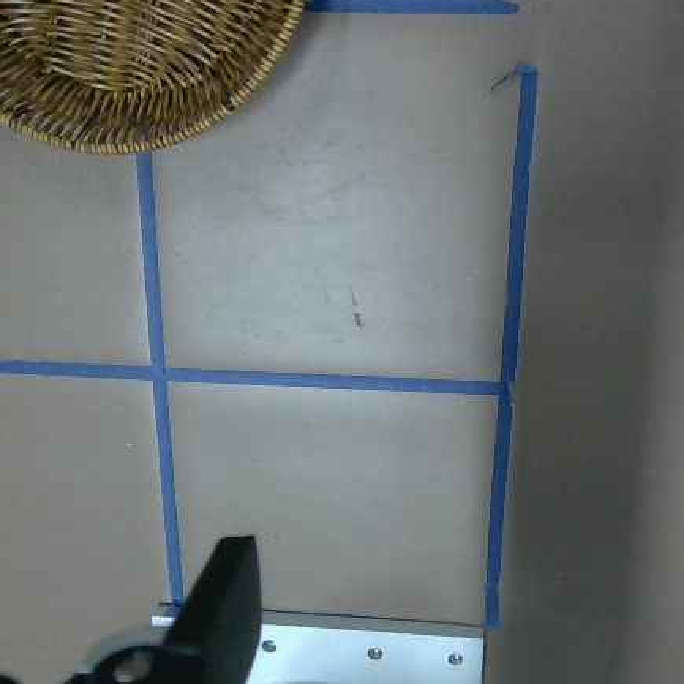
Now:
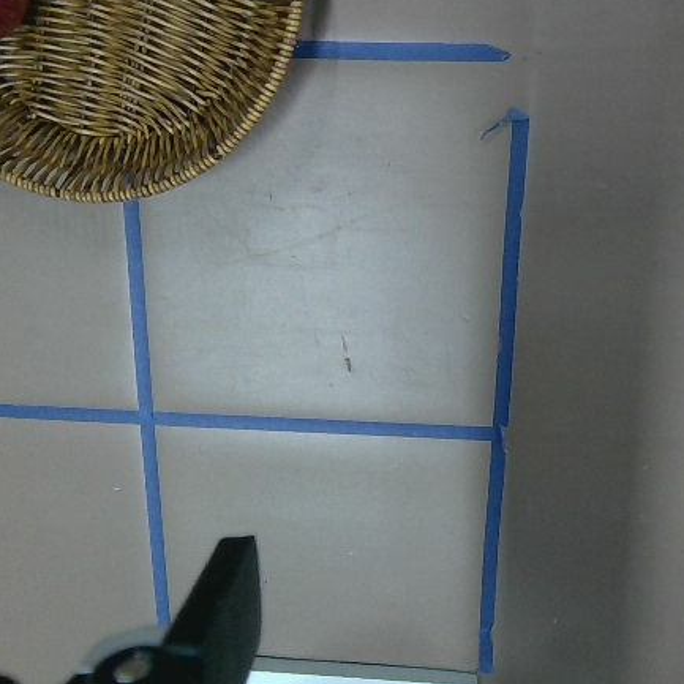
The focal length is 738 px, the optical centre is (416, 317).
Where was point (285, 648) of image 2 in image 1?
[294, 602]
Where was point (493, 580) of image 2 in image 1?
[500, 534]
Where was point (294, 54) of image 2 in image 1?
[306, 5]
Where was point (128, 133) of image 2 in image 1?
[142, 87]
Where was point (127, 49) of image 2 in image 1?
[140, 2]
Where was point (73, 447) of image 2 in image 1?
[86, 403]
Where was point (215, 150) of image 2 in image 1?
[228, 102]
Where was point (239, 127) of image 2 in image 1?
[252, 77]
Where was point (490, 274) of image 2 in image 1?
[498, 228]
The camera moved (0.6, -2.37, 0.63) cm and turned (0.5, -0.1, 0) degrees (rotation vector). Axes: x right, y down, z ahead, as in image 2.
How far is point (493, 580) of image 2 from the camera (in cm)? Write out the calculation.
In image 1: (500, 534)
Lens distortion: small
Corrected for the turn = (500, 534) rotated by (-0.5, 0.1, 0) degrees = (502, 541)
Disparity in y = 541 − 580 = -39 px
Pixels from centre = 541 − 317 = 224 px
Depth = (focal length × move down − pixels from centre × move ahead) / disparity = (738 × (-2.37) − 224 × 0.63) / (-39) = (-1749.06 − 141.12) / (-39) = -1890.18 / (-39) = 48.5 cm
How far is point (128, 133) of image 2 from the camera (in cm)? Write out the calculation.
In image 1: (142, 87)
Lens distortion: small
Corrected for the turn = (142, 87) rotated by (-0.5, 0.1, 0) degrees = (144, 94)
Disparity in y = 94 − 133 = -39 px
Pixels from centre = 94 − 317 = -223 px
Depth = (focal length × move down − pixels from centre × move ahead) / disparity = (738 × (-2.37) − (-223) × 0.63) / (-39) = (-1749.06 − (-140.49)) / (-39) = -1608.57 / (-39) = 41.2 cm
